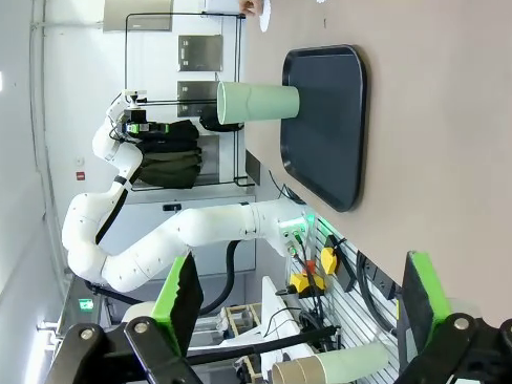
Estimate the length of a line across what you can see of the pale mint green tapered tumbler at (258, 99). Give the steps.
Real size ≈ 6.8 cm
Opposite edges: (258, 85), (258, 120)
Apparent size = 120 - 85 = 35 px
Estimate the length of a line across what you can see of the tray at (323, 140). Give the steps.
Real size ≈ 26.4 cm
Opposite edges: (320, 198), (326, 48)
Apparent size = √((326 - 320)² + (198 - 48)²) = 150 px
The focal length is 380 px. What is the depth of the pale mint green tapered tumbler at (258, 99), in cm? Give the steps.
Distance from the camera = focal length × real size / apparent size = 380 × 6.8 / 35 = 73.8 cm
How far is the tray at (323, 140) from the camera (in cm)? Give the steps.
Distance from the camera = focal length × real size / apparent size = 380 × 26.4 / 150 = 66.9 cm
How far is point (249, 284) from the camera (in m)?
4.968
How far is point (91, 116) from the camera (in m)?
3.980
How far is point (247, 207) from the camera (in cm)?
109.7
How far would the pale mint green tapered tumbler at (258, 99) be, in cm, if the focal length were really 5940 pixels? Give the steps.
Distance from the camera = focal length × real size / apparent size = 5940 × 6.8 / 35 = 1154.1 cm
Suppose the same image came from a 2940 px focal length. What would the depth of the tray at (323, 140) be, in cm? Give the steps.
Distance from the camera = focal length × real size / apparent size = 2940 × 26.4 / 150 = 517.4 cm
